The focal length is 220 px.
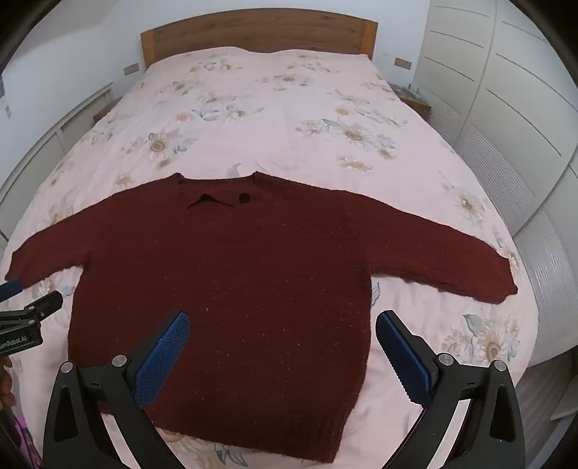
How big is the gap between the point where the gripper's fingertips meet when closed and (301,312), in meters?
0.159

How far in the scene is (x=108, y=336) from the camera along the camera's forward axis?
23.3 centimetres

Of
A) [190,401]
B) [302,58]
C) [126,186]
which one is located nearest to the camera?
[190,401]

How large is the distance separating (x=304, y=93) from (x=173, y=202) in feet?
2.340

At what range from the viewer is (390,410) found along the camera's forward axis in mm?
205

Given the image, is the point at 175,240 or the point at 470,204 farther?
the point at 470,204

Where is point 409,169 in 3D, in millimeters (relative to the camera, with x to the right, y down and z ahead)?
(312, -194, 473)

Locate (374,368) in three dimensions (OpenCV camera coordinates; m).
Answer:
(0.118, 0.160, 0.243)

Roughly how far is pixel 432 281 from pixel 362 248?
13.7 cm

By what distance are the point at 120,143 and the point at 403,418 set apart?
0.972 meters

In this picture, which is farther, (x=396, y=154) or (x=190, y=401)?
(x=396, y=154)

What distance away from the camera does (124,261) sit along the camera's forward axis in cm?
30.2

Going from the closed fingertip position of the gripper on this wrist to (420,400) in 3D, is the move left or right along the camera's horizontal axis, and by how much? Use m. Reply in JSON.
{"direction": "right", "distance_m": 0.047}

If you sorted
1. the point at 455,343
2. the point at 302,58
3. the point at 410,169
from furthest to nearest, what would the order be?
the point at 302,58, the point at 410,169, the point at 455,343

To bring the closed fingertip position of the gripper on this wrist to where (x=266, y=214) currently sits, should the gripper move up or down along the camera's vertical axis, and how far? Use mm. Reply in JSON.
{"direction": "up", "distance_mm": 90}

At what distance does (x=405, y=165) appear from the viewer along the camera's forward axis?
482mm

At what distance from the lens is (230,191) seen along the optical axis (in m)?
0.389

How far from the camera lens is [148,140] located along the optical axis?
1.730ft

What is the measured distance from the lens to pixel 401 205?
40.1 centimetres

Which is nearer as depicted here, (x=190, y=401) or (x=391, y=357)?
(x=391, y=357)

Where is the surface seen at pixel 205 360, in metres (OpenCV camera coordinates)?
(-0.098, 0.142, 0.239)

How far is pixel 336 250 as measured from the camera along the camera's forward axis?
1.079 feet

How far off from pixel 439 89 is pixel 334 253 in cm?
180.8

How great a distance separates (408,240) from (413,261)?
4.3 cm

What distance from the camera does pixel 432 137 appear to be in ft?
2.052

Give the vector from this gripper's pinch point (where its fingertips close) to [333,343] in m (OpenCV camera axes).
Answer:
(0.060, 0.085, 0.128)

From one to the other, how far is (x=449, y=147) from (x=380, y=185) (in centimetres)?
53.1
